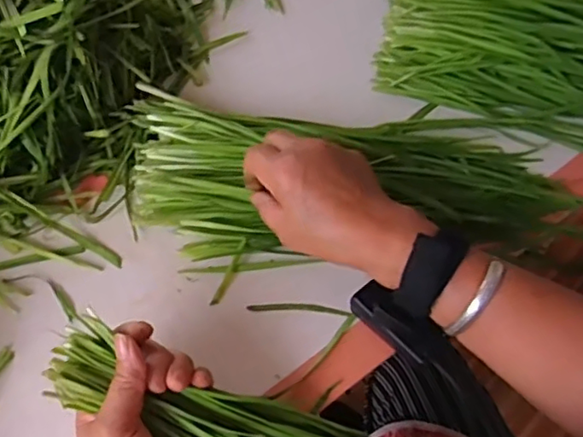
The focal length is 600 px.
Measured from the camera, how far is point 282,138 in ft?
1.458

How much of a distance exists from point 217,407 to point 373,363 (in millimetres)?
126

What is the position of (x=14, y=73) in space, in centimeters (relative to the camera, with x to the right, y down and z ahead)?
(-22.2, -11.4, 47.9)

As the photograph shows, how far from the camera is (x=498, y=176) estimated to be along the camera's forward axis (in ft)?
1.729

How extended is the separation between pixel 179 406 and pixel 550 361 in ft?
0.749

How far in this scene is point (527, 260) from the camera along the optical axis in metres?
1.383

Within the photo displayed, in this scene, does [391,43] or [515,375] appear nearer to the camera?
[515,375]

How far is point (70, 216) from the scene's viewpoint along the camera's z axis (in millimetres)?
493

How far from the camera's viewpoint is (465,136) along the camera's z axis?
0.565 m

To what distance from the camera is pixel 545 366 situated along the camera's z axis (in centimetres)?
36.8

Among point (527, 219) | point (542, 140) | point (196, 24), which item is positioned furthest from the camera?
point (196, 24)

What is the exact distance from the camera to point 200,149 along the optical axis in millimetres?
499

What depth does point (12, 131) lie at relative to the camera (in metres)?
0.481

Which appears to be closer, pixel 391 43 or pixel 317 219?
pixel 317 219

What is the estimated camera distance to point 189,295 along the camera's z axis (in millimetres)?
464

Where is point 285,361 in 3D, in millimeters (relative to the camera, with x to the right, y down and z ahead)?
(-5, 107, 440)

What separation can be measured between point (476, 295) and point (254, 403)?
0.158 metres

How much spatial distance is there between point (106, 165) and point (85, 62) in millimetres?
87

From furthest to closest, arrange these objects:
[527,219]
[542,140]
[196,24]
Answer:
[196,24], [542,140], [527,219]

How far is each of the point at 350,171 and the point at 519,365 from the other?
16.7 centimetres

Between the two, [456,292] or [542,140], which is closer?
[456,292]

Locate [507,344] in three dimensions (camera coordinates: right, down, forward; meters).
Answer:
(0.134, 0.080, 0.380)

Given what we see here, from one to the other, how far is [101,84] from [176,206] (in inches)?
5.27
